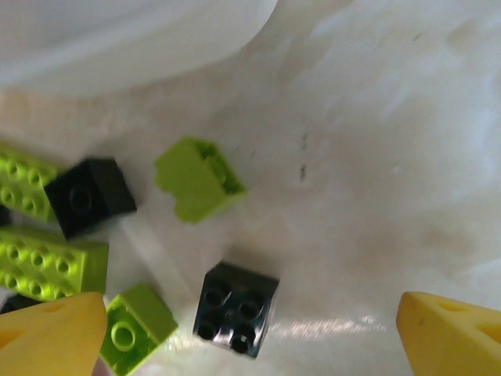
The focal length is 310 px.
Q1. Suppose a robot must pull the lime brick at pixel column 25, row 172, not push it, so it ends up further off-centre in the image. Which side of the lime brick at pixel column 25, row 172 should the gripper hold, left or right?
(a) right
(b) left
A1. b

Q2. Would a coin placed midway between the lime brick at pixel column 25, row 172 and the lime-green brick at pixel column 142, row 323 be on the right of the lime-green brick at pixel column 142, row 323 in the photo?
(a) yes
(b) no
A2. b

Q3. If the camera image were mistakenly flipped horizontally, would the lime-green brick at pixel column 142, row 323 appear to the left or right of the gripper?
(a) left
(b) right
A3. b

